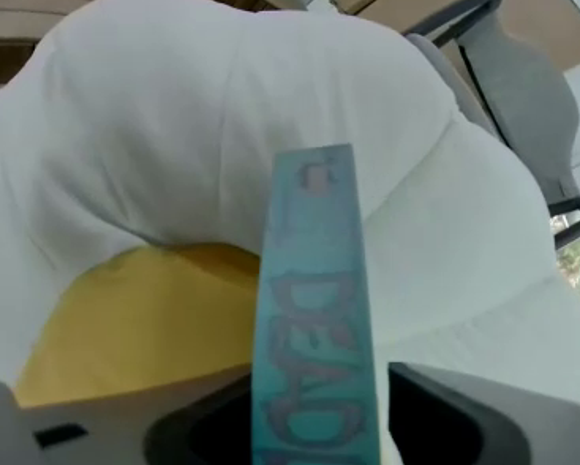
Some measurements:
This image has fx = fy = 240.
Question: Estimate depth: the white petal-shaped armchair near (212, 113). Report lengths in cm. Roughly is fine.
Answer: Roughly 15 centimetres.

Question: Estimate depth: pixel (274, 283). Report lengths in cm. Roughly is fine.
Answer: Roughly 9 centimetres.

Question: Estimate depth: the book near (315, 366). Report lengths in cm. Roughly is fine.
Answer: Roughly 7 centimetres.

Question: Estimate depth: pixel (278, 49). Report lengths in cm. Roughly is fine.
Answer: Roughly 16 centimetres.

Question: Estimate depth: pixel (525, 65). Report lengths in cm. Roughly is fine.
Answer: Roughly 36 centimetres.

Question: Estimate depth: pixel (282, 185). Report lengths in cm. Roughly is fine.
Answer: Roughly 11 centimetres.

